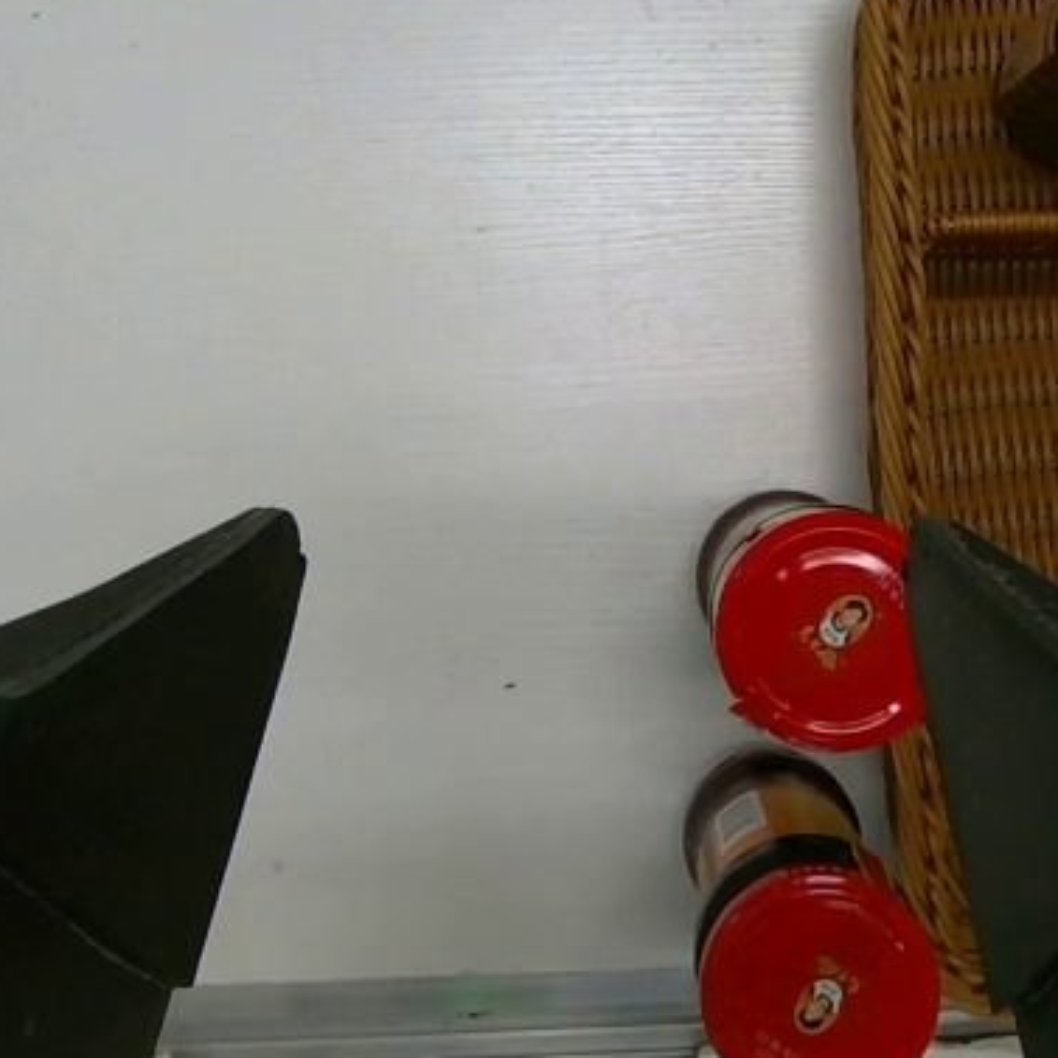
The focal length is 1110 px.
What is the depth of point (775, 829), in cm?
34.5
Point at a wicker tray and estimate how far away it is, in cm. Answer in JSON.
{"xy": [1039, 301], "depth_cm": 42.9}
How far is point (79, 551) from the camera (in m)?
0.435
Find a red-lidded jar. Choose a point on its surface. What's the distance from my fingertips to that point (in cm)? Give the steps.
Where the fingertips would meet: at (596, 542), depth: about 14.9 cm
Red-lidded jar: at (815, 966), depth: about 29.7 cm
Forward = object depth - fingertip depth = 29.7 - 14.9 = 14.8 cm
Right of the fingertips: about 5.4 cm
Down from the fingertips: about 13.2 cm
Total distance = sqrt(forward^2 + right^2 + down^2) = sqrt(14.8^2 + 5.4^2 + 13.2^2) = 20.6 cm
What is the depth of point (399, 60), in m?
0.437
